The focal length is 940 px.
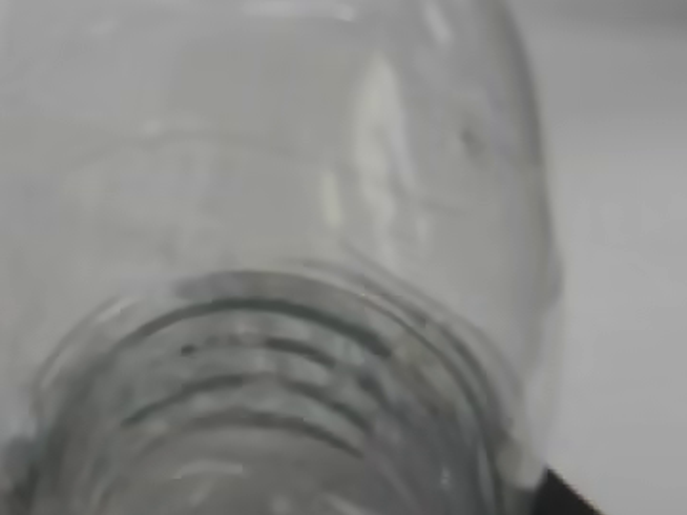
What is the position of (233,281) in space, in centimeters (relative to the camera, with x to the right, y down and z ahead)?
(-2.8, 0.6, 23.8)

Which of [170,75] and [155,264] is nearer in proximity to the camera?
[155,264]

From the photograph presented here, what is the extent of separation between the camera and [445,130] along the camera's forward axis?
0.960 feet

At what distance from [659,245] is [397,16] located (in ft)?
0.44

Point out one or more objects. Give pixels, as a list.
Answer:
- clear ribbed bottle [252,382]

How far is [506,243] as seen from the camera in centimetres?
25.7

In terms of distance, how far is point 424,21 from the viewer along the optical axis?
1.109ft

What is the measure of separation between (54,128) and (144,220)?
53 mm

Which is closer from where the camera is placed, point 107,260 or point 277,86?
point 107,260

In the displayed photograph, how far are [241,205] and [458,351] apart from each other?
0.252ft

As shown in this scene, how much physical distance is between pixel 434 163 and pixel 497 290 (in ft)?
0.17

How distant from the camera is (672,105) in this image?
0.993ft

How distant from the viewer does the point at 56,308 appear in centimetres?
23.4

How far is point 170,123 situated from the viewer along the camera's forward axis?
11.52 inches

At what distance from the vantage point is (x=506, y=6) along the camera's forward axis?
34.6 centimetres

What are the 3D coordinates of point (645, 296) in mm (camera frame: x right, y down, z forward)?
(74, 9, 243)

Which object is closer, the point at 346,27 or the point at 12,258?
the point at 12,258

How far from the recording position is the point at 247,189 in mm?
270
